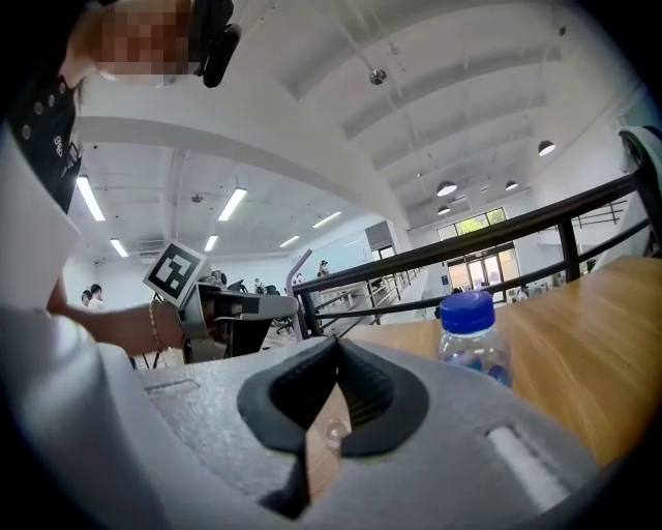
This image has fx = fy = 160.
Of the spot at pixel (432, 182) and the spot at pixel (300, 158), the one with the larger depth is the spot at pixel (432, 182).
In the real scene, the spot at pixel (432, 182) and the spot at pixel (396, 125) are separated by 3.2 m, point to point.
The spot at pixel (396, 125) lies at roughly 2.8 m from the camera.
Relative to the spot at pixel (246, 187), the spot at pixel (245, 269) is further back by 2.1 m.
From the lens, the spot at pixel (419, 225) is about 6.3 m away.
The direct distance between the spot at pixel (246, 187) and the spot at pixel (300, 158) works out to 2.9 m.
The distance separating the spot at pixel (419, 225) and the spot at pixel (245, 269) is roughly 7.5 m.
